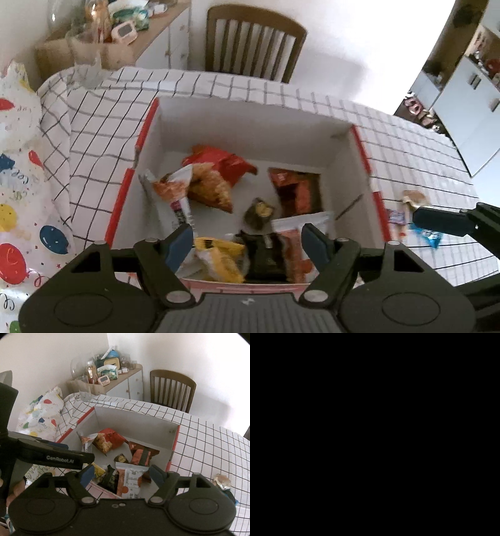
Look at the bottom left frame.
Measured from the camera, the balloon-print bag at <41, 411> is 42.4 centimeters away.
Judging by eye, the cluttered sideboard at <109, 380> is 71.9 centimeters from the camera.
In this photo, of the point at <60, 366> and the white-and-orange packet at <130, 477>, the one closer to the camera is the white-and-orange packet at <130, 477>.
As the crow flies, the balloon-print bag at <41, 411> to the cluttered sideboard at <109, 380> is 49.5 centimeters.
